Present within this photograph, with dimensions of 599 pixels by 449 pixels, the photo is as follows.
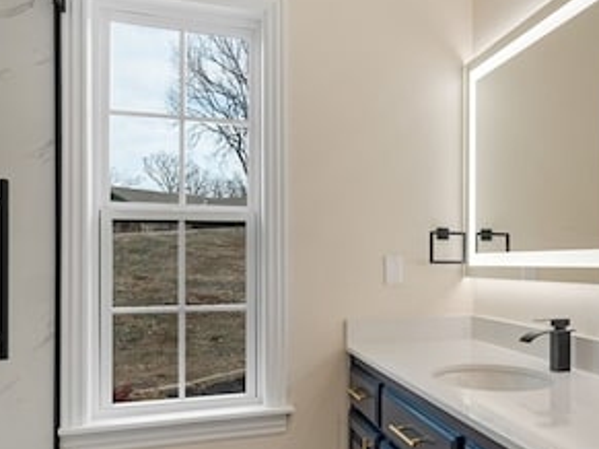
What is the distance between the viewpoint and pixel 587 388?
53.3 inches

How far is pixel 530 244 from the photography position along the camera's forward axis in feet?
6.33

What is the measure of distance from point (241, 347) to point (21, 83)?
3.89 ft

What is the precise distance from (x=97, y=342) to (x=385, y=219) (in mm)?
1171

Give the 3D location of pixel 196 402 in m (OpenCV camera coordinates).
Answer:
(-0.37, 0.69, 2.29)

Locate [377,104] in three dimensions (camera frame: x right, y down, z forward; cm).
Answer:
(34, -50, 237)

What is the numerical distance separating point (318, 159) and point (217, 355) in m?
0.87

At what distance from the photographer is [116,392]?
89.5 inches

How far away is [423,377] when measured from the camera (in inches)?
61.4

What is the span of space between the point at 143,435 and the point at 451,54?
1.96 metres

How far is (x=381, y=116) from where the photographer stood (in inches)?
93.4

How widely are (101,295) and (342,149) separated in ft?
3.44

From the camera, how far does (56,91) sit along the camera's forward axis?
224 centimetres

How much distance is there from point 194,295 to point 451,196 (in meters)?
1.13

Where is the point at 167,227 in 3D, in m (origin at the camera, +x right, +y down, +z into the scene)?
(-0.47, 0.02, 2.34)

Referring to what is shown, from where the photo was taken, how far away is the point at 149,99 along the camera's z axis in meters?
2.37

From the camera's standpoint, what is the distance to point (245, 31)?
8.00 feet

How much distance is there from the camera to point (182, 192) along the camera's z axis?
2353 millimetres
